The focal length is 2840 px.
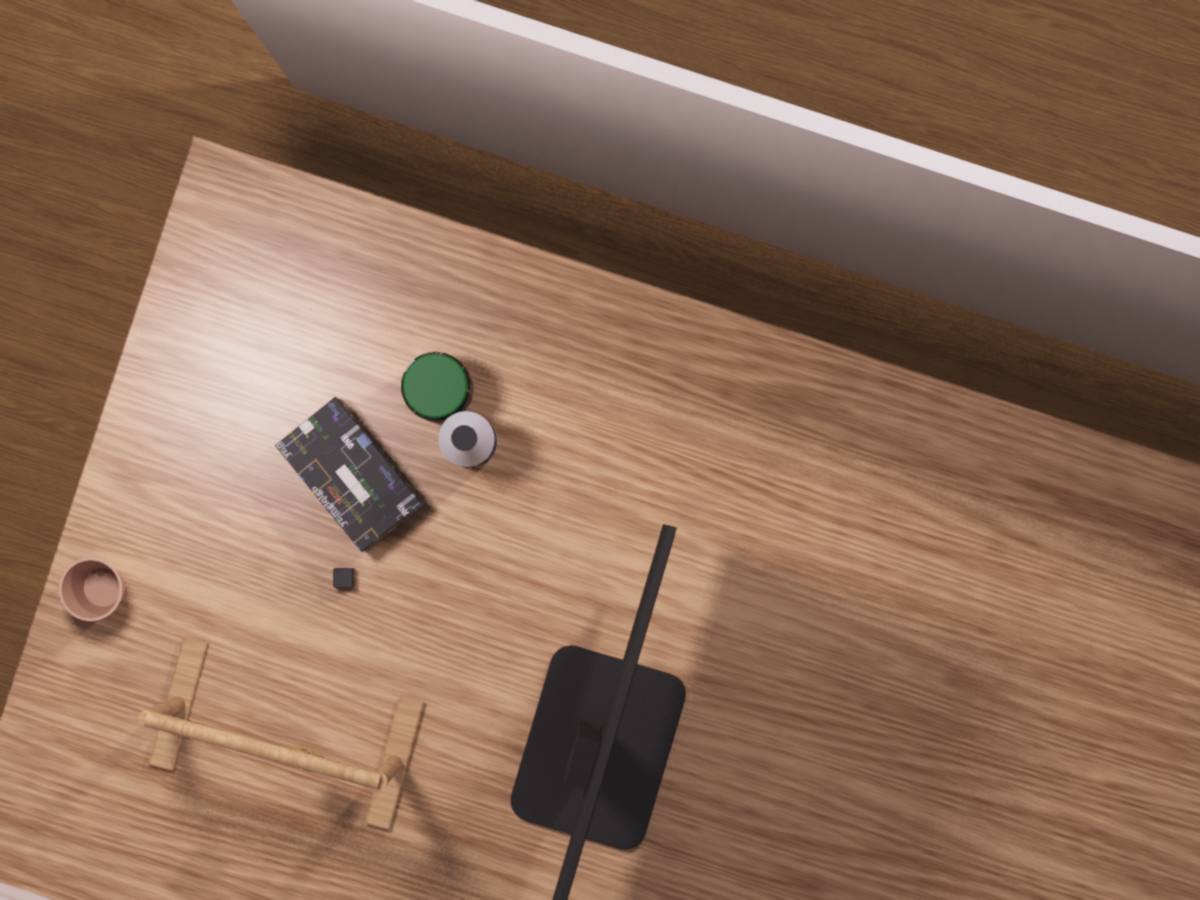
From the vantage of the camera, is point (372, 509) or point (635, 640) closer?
point (635, 640)

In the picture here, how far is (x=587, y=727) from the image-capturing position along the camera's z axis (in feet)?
10.931

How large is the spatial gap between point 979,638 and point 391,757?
0.725 meters

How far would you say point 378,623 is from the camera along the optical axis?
3453mm

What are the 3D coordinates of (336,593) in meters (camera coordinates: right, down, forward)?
(-0.320, 0.174, 3.453)

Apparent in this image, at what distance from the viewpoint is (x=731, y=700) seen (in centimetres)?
345.0

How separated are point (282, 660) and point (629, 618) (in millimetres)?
424

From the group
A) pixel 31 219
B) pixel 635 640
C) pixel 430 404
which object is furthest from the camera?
pixel 31 219

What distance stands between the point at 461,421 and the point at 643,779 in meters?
0.498

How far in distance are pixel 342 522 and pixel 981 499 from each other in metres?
0.774

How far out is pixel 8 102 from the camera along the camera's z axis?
421.3 cm

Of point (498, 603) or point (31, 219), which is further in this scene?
point (31, 219)

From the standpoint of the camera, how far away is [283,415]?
3.458 meters

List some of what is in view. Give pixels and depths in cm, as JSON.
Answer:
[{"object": "cube", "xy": [343, 577], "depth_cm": 343.0}, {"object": "jar", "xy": [436, 386], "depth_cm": 335.0}]

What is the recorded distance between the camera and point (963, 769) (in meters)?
3.448

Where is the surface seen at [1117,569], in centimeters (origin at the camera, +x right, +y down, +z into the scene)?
(62.8, 14.5, 345.3)

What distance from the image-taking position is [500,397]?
11.347 ft

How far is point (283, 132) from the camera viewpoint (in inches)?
165.83
